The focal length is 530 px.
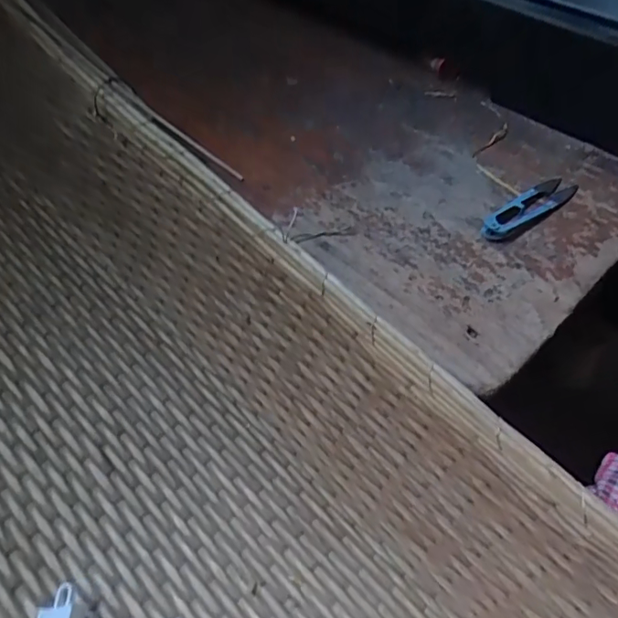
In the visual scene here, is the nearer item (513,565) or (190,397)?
(513,565)

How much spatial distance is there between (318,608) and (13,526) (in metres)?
0.233

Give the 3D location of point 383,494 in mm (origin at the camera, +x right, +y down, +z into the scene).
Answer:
(51, 128, 363)

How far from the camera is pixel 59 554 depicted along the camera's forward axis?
38.7cm

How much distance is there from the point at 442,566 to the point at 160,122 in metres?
0.364

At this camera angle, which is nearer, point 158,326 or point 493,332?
point 493,332

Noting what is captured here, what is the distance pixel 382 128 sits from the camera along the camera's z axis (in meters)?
0.451

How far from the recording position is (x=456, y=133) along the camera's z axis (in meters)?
0.439

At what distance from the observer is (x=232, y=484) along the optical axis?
41.7 centimetres

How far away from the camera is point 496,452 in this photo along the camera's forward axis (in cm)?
27.5

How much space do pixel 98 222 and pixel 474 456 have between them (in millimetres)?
388

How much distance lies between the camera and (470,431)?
28.3 cm

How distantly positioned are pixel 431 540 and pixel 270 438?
5.87 inches

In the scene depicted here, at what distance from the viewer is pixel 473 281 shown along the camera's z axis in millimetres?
337

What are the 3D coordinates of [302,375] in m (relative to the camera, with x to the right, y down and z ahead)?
(-0.005, 0.048, 0.381)

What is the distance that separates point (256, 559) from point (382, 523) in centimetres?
9.7

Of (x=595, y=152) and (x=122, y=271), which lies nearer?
(x=595, y=152)

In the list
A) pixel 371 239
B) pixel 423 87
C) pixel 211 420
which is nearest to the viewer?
pixel 371 239

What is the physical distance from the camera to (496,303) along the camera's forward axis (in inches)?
12.84

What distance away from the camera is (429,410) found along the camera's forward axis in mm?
301

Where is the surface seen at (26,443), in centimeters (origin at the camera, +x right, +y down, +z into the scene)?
(-22.8, 10.9, 42.5)

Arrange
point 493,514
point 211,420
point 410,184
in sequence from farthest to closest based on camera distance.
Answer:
point 211,420
point 410,184
point 493,514

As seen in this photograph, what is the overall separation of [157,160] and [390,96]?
0.224 meters
